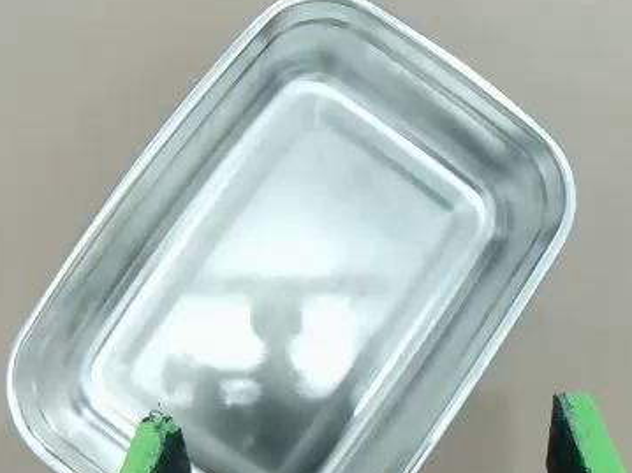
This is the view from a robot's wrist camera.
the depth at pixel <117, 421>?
23.7 centimetres
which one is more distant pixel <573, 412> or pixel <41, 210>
Pixel <41, 210>
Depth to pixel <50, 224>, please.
24.8 centimetres
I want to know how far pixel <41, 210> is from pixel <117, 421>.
9.0 centimetres
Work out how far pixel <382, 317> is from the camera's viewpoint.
25.1 centimetres
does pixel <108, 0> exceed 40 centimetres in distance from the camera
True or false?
False
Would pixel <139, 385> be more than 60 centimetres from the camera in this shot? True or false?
False
